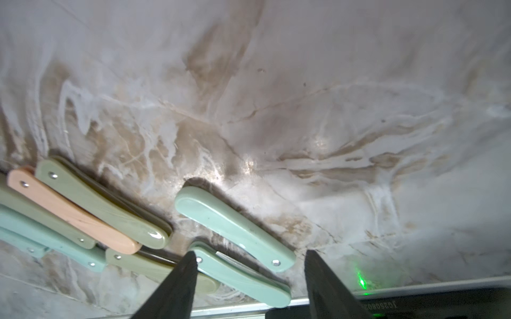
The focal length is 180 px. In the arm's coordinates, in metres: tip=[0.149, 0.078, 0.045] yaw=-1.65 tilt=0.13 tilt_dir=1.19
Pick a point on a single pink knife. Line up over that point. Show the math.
Single pink knife: pixel (71, 212)
Spot straight below the gripper: (259, 212)
Error right in the image ≈ -0.139 m
Error up in the image ≈ -0.005 m
Image right, in the arm's axes = (cos(yaw), sin(yaw)) = (cos(-1.65), sin(-1.65)) = (-0.079, -0.997)
Image up, in the arm's axes = (-sin(yaw), cos(yaw)) = (0.997, -0.079)
Move = error right × image right + error up × image up = -0.139 × (-0.079, -0.997) + (-0.005) × (0.997, -0.079) = (0.006, 0.139) m
Target = tip + move = (0.149, 0.078) + (0.006, 0.139) = (0.155, 0.217) m
Distance to move = √(0.006² + 0.139²) = 0.139 m
Already lined up (within 0.02 m)? 0.139 ≥ 0.02, so no
